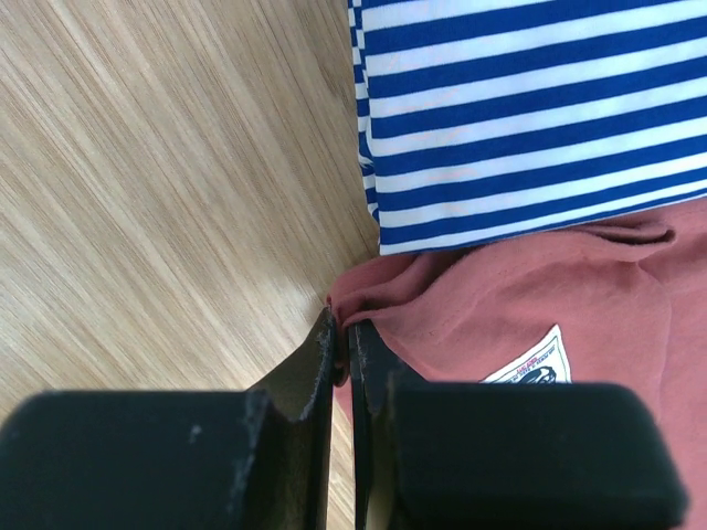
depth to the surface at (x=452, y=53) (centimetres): 10.5
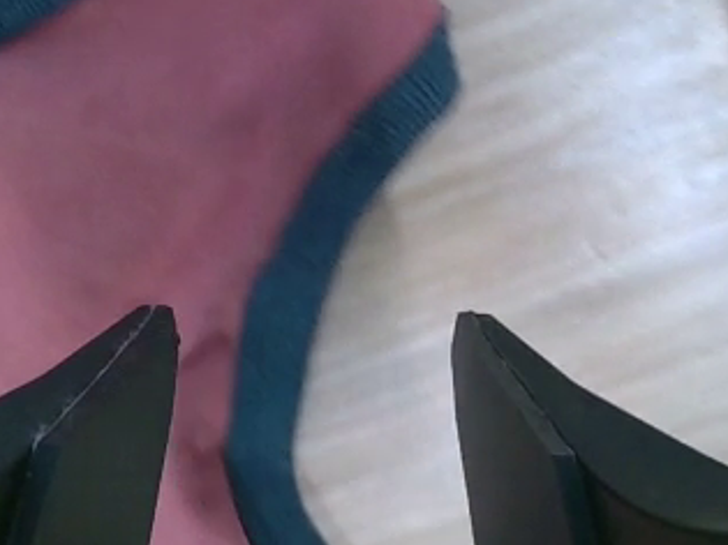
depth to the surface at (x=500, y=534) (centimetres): 11.1
